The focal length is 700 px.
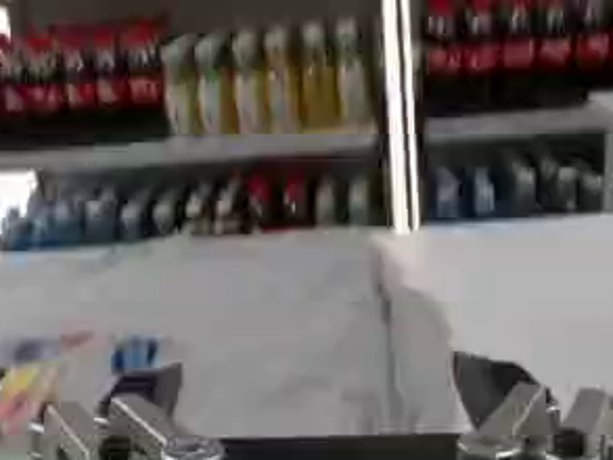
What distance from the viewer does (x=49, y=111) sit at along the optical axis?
4.765 ft

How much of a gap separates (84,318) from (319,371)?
0.677 ft

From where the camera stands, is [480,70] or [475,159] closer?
[480,70]

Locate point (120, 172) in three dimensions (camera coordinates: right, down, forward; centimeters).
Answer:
(-43.3, -13.3, 160.9)

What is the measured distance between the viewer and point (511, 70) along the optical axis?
128.4 centimetres

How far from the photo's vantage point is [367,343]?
0.457 m

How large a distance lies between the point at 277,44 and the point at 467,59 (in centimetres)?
36.0

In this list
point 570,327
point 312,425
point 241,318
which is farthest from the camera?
point 241,318

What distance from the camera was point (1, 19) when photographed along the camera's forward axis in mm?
2002

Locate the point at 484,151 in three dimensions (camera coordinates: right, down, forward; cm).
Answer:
(37.4, -16.5, 146.1)

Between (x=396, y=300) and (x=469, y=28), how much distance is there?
0.881m

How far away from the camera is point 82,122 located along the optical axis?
1464mm

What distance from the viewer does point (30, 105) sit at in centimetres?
142.6

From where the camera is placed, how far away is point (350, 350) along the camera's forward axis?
45.4 centimetres

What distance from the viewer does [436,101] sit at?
1310mm

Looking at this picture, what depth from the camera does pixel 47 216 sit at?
1.530m

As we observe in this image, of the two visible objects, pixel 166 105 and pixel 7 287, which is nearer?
pixel 7 287

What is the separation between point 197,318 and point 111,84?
1.007 meters

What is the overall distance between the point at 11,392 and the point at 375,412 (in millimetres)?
240

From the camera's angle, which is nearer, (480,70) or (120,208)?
(480,70)

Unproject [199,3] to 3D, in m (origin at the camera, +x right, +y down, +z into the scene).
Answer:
(-0.247, -0.524, 1.600)

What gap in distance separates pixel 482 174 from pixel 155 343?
1.048 metres

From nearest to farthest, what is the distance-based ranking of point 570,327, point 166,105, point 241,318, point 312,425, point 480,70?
point 312,425
point 570,327
point 241,318
point 480,70
point 166,105
